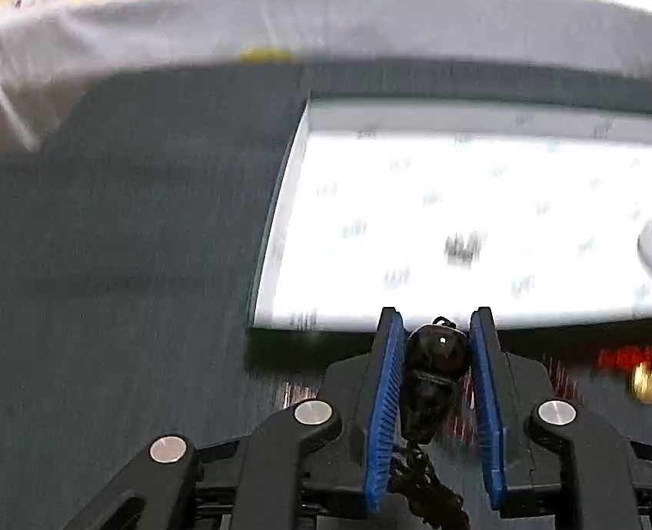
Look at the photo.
Taking the surface at <588, 463> as the closer one, how much farther is the surface at <480, 249> (cm)? Answer in JSON.
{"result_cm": 21.5}

If I drew a straight line from the surface at <588, 463> to the surface at <59, 218>, how long would it be (cm)? Answer in JSON.
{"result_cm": 36.7}

How far does the surface at <480, 249> sit from the surface at <71, 40> (cm)? Answer in JSON.
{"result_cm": 63.8}

Is the surface at <515, 298> at a shallower depth than the surface at <71, 40>? Answer in JSON.
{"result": true}

